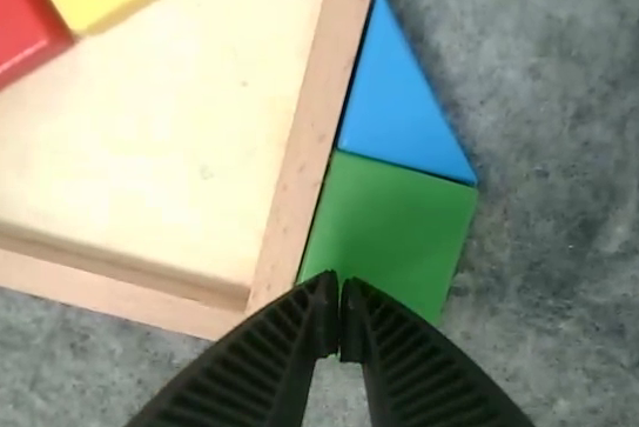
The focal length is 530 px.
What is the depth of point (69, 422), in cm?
14.5
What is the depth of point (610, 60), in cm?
12.7
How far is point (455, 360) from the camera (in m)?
0.096
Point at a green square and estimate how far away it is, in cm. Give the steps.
Location: (385, 229)
Opposite edges: (316, 211), (458, 256)
Size in pixels = sqrt((458 - 316)**2 + (256 - 211)**2) = 149 px
Actual size ~ 3.6 cm
Distance from the camera = focal length * actual size / size in pixels = 530 * 3.6 / 149 = 12.8 cm
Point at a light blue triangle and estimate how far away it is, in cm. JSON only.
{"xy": [392, 102], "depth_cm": 12.0}
